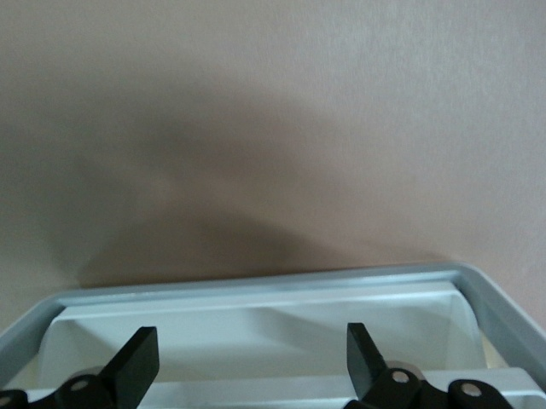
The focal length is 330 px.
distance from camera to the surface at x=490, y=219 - 194 mm
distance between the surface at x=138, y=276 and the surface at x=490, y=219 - 228 mm
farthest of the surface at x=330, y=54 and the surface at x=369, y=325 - the surface at x=369, y=325
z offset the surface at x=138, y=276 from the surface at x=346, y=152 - 43 mm
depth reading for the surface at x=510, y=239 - 198 mm
